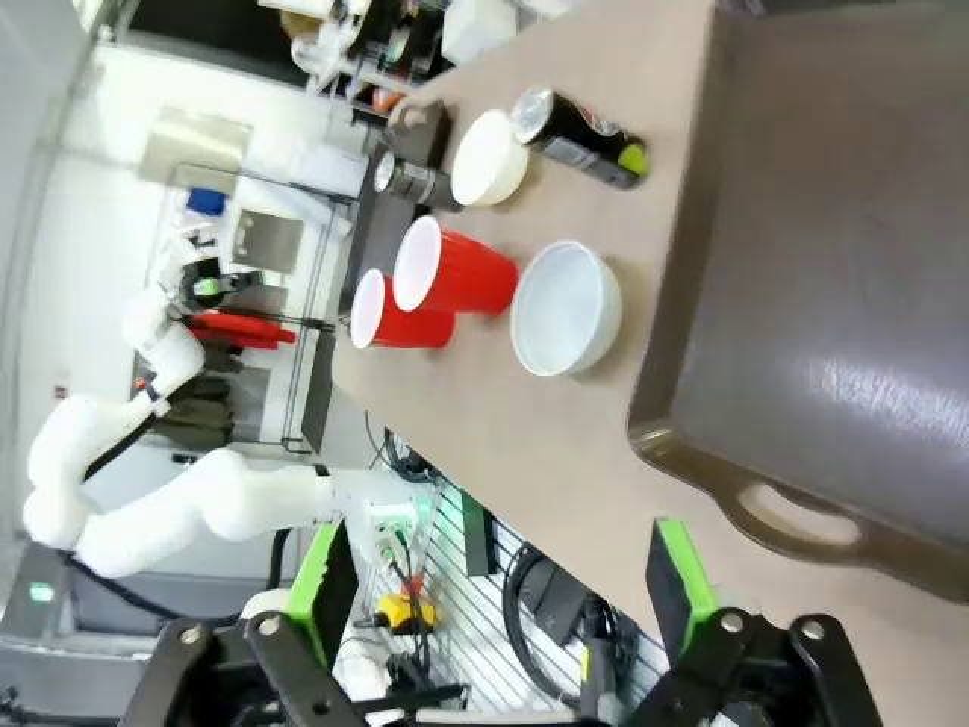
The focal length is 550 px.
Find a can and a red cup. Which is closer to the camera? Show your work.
Can: pixel (553, 124), depth ≈ 37.7 cm
Red cup: pixel (445, 271), depth ≈ 51.3 cm
Depths: 37.7 < 51.3
Closer: can
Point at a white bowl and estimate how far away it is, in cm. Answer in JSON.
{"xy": [567, 306], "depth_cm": 47.4}
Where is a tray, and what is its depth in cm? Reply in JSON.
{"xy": [806, 374], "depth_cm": 29.7}
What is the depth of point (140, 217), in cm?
326.5
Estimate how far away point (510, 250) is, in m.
0.60
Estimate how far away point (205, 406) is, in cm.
360.5
